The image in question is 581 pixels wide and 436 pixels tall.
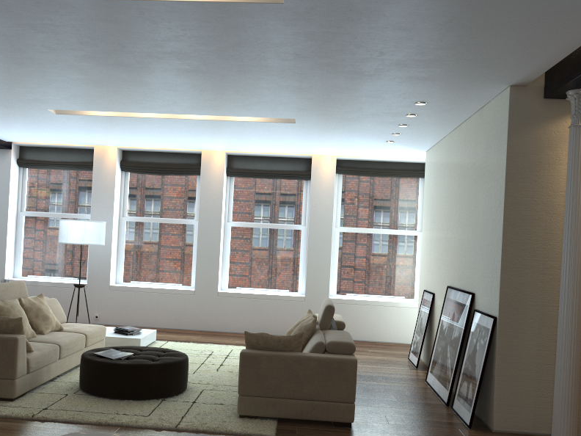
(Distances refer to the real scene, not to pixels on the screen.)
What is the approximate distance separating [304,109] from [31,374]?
387 cm

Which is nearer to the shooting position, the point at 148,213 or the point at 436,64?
the point at 436,64

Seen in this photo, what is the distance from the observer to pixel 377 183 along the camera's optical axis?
1113cm

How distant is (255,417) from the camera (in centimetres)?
550

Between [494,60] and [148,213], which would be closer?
[494,60]

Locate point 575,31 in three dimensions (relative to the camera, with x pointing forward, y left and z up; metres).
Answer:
(4.34, -1.84, 1.20)

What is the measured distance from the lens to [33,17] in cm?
448

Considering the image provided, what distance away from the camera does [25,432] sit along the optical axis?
4776 millimetres

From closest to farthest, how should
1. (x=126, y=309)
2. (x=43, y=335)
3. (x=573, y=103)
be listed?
(x=573, y=103) → (x=43, y=335) → (x=126, y=309)

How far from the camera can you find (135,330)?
8705 millimetres

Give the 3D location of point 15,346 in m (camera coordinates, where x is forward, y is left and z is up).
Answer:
(5.56, 2.41, -1.13)

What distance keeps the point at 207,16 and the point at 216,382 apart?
3938 mm

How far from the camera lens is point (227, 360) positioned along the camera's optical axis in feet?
26.6

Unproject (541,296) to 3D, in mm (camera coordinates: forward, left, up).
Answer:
(5682, -2152, -674)

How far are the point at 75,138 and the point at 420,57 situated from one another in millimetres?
6593

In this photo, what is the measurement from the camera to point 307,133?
8629 mm

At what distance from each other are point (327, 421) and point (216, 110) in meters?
3.67

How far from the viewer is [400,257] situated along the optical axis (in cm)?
1103

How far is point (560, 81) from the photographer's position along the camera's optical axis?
17.7 feet

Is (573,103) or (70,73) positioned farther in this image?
(70,73)

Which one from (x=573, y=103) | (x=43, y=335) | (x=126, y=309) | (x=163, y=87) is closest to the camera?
(x=573, y=103)

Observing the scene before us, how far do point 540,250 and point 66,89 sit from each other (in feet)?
15.9

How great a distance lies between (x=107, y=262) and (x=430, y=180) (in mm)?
5428
